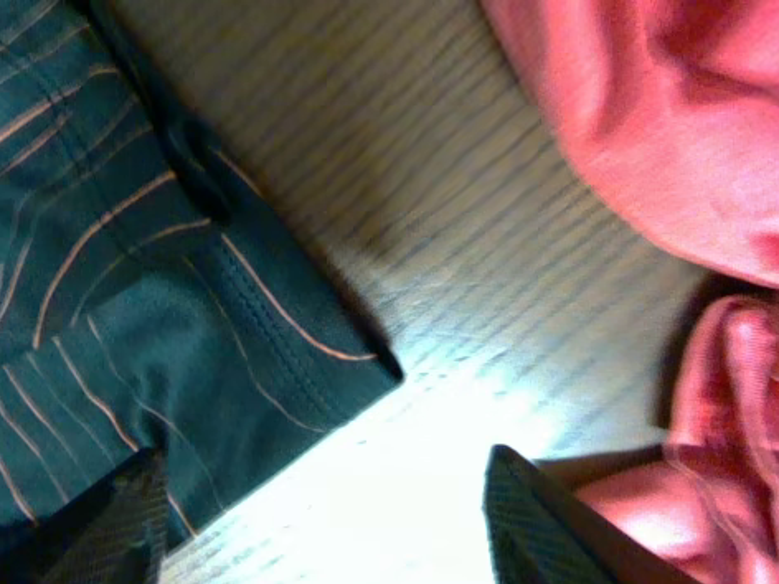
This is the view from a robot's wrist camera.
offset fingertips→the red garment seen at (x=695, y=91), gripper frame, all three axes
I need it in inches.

2.7 inches right / 2.5 inches up / 1.2 inches forward

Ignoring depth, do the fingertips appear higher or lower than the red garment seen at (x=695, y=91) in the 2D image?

lower

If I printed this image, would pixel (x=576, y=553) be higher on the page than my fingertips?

no

